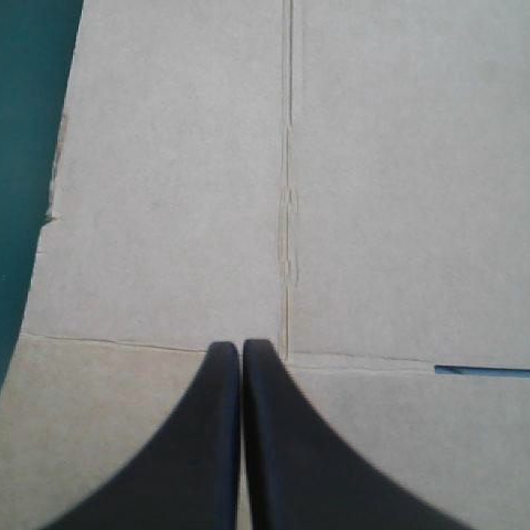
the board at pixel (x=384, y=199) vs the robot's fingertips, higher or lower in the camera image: higher
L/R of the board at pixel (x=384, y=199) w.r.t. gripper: right
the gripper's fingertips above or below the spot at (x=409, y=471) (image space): above
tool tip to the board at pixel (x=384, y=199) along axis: 13.3 centimeters
